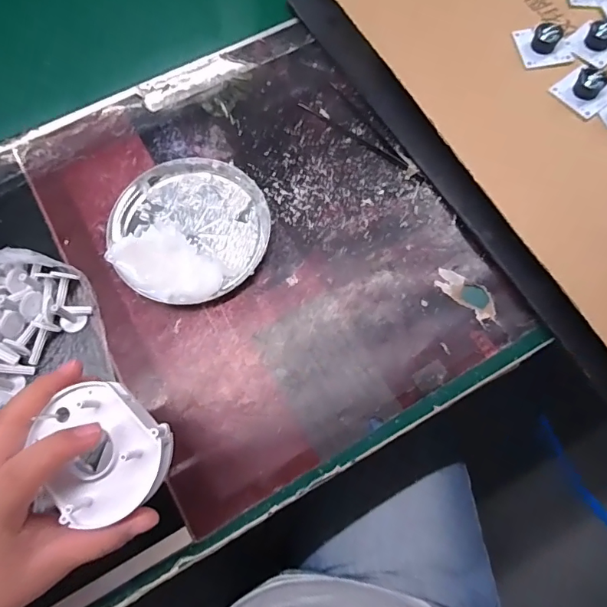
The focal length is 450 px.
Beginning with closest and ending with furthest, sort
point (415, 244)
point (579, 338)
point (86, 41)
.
point (579, 338) < point (415, 244) < point (86, 41)

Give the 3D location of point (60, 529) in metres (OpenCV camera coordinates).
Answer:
(-0.122, 0.114, 0.227)

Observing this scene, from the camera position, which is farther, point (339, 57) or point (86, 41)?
point (86, 41)

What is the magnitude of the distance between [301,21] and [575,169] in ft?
0.96

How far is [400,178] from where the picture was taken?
388 millimetres

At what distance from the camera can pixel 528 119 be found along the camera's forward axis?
1.290ft

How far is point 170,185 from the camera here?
1.277ft

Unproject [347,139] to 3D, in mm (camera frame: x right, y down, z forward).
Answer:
(39, -147, 403)

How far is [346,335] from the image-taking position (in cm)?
34.5

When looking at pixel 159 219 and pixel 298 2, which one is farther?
pixel 298 2

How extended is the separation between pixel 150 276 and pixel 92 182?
4.51 inches

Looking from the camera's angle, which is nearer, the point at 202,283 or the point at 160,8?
the point at 202,283

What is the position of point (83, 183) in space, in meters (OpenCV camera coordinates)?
(-0.189, -0.103, 0.386)

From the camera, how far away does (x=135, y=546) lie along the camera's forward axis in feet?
0.98

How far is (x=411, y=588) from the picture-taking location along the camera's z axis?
42.0 centimetres

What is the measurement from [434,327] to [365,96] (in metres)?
0.23

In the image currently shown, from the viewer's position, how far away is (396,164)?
1.289 feet

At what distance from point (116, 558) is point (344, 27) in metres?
0.48

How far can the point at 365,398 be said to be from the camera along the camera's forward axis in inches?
12.91

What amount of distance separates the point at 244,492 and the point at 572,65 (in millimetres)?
438

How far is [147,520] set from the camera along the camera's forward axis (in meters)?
0.23

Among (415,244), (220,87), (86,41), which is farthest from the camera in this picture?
(86,41)

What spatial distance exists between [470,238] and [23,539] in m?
0.35
